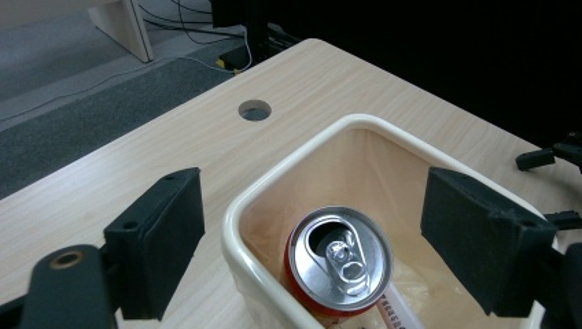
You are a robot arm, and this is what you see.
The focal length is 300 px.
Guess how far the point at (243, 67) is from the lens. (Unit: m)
about 1.597 m

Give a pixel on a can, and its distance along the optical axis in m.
(339, 263), 0.152 m

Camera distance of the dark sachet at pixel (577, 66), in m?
I can't find the dark sachet in this picture.

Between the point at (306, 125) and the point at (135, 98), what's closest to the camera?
the point at (306, 125)

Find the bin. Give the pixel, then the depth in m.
(236, 226), 0.160 m

